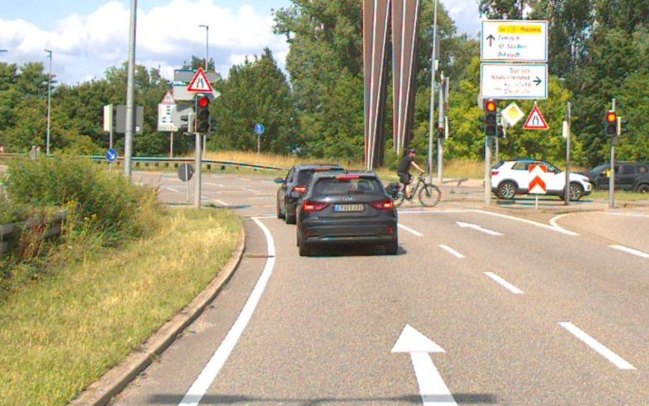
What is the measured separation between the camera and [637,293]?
15777mm

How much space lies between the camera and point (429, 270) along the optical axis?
750 inches

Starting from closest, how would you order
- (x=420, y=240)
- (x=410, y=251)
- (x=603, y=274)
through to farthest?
(x=603, y=274) < (x=410, y=251) < (x=420, y=240)

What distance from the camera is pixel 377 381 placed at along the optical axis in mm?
9467

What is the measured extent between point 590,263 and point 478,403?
12291 mm

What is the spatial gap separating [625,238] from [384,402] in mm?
18660

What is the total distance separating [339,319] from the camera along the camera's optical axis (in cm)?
1338

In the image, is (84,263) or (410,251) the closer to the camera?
(84,263)

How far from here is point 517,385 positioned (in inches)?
363

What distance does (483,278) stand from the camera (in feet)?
57.7

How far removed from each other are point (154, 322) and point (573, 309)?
4.73 metres

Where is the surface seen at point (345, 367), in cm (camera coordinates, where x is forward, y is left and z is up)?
(1012, -17, -120)

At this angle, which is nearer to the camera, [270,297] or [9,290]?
[9,290]

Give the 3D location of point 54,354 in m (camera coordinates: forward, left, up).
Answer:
(9.30, 1.86, -1.00)

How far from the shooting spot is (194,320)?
13.1 meters

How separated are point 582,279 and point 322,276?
361 cm

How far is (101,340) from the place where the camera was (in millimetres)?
10508

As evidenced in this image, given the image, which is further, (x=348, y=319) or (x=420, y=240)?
(x=420, y=240)

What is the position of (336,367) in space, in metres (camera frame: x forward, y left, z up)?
(10.12, -0.10, -1.20)

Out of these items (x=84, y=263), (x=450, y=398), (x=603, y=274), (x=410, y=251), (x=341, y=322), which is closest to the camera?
(x=450, y=398)

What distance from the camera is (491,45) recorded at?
4305 cm

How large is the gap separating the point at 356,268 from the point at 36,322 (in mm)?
8839

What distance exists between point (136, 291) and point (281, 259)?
24.9 feet
